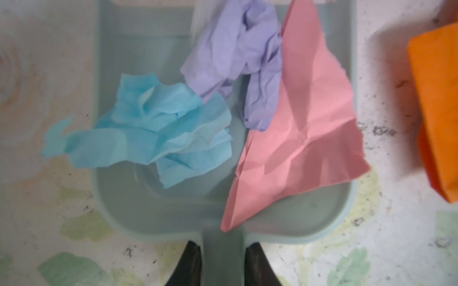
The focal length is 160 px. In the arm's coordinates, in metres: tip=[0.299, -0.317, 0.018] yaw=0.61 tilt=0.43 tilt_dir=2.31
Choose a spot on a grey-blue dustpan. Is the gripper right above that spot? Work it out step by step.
Grey-blue dustpan: pixel (139, 49)
Spot straight below the gripper: (222, 230)
Gap right in the image: about -0.048 m
Gap up in the image: about 0.098 m
Image right, in the arm's axes = (cos(yaw), sin(yaw)) = (cos(0.61), sin(0.61)) = (0.820, 0.573)
Image up, in the arm's axes = (-sin(yaw), cos(yaw)) = (-0.573, 0.820)
Move = gap right * image right + gap up * image up = -0.048 * (0.820, 0.573) + 0.098 * (-0.573, 0.820) = (-0.096, 0.053) m
New position = tip + move = (0.299, -0.317) + (-0.096, 0.053) = (0.203, -0.264) m
Length of the move = sqrt((-0.096)^2 + 0.053^2) = 0.110 m
Lined up (within 0.02 m)? 0.110 >= 0.02, so no
